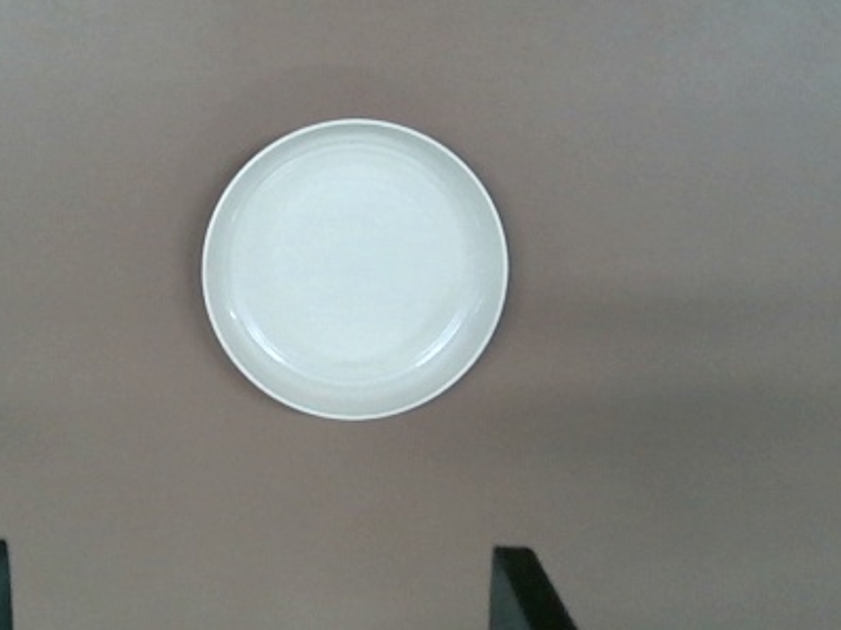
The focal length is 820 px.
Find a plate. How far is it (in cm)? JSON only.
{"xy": [356, 250], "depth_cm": 54.9}
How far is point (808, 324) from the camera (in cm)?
56.4
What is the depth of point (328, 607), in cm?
60.1
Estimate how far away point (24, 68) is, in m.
0.53
